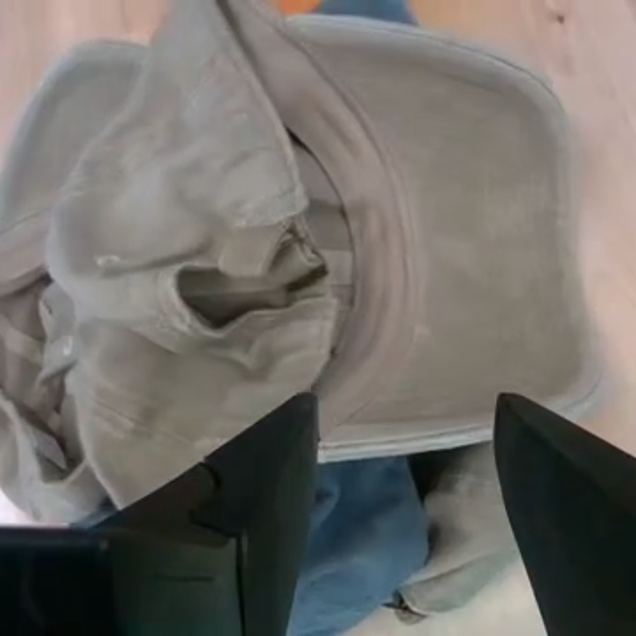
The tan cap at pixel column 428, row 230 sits 23.9cm from the camera.
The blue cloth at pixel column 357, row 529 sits 23.3cm from the camera.
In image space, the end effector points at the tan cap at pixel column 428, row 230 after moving up.
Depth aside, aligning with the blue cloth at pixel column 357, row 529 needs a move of 0.5cm left and 10.3cm down.
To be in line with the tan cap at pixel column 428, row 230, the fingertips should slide 2.4cm right.
